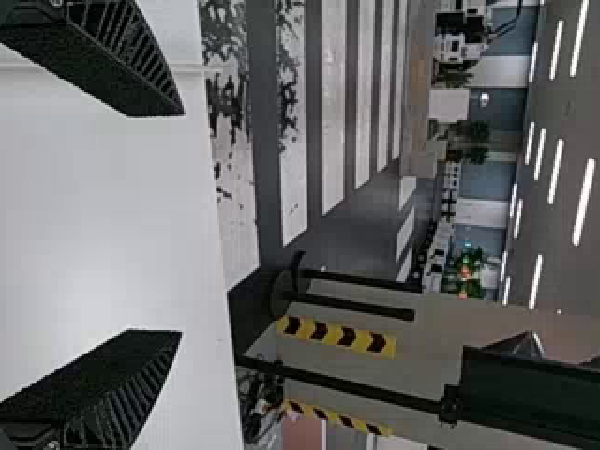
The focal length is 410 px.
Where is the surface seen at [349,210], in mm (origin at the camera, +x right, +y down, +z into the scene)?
(502, -141, 4045)

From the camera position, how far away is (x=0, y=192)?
36.8 centimetres

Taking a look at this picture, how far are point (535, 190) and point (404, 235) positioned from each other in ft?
14.20

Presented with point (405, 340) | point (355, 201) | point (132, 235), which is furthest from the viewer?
point (355, 201)

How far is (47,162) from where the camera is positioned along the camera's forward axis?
1.315 ft

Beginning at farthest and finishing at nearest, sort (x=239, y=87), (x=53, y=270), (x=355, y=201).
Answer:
(x=355, y=201), (x=239, y=87), (x=53, y=270)

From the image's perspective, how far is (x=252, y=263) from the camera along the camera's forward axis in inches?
92.29

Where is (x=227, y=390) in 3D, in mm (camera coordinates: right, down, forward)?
(-130, 302, 750)

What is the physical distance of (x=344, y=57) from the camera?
11.170 ft

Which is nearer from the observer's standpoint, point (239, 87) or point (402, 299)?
point (239, 87)

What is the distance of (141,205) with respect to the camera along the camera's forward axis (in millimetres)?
513

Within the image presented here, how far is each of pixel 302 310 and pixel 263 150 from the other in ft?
3.75

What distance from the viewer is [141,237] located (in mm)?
519

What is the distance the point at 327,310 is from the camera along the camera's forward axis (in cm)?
278.6

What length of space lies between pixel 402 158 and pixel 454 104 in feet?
8.65

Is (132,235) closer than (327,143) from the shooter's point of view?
Yes

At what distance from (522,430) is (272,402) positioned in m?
1.64

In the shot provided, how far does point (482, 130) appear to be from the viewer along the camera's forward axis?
44.643 ft

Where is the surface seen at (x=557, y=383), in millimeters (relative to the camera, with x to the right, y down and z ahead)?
(966, 596, 1450)

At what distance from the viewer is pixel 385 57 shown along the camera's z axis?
474.9 centimetres

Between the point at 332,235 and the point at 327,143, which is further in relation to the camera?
the point at 332,235

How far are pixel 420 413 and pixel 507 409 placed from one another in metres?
1.10

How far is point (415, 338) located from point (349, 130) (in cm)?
201.7
